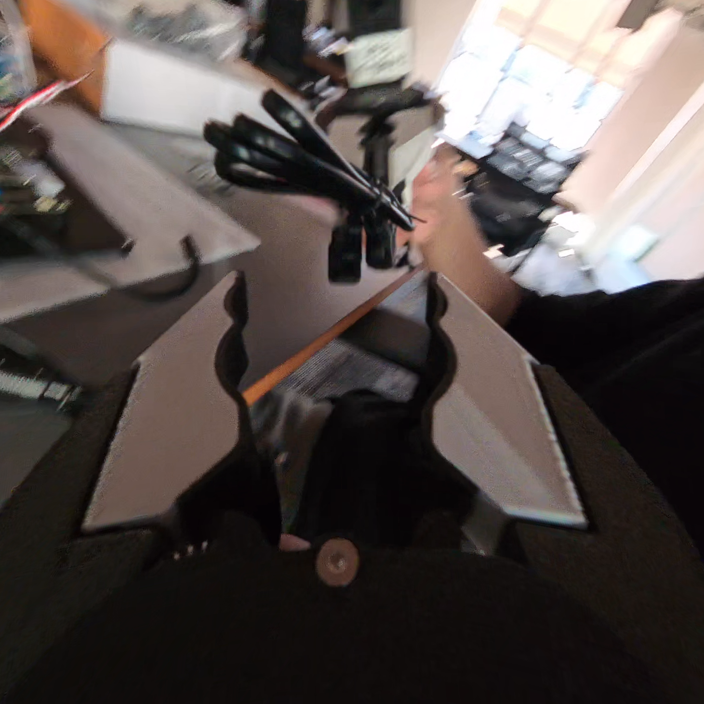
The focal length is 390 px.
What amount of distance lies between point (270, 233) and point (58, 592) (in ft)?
1.364

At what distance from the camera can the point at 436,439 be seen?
0.247 feet

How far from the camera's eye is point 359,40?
246 millimetres

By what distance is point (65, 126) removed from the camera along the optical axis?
1.297 feet

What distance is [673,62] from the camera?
14.660ft

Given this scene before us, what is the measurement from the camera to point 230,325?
0.334 feet

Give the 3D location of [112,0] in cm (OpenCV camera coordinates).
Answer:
(-39.9, -58.8, 58.0)

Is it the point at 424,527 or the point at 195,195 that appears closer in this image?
the point at 424,527

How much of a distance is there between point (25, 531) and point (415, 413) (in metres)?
0.341

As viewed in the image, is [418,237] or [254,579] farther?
[418,237]

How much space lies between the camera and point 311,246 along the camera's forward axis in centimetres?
45.0

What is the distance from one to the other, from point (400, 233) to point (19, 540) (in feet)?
0.940

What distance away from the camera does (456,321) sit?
0.106m

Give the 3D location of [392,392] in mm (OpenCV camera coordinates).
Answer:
(90, 84, 877)

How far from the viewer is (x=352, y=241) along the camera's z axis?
159 mm

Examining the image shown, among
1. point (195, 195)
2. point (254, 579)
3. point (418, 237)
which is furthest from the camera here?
point (195, 195)

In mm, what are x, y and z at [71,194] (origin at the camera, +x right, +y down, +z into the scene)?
(-231, -130, 302)

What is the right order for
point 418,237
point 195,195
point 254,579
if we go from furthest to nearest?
point 195,195, point 418,237, point 254,579

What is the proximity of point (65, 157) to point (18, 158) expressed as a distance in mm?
108

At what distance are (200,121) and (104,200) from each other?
30.6 centimetres

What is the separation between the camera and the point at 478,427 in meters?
0.078

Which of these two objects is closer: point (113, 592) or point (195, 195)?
point (113, 592)

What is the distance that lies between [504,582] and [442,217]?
307 mm
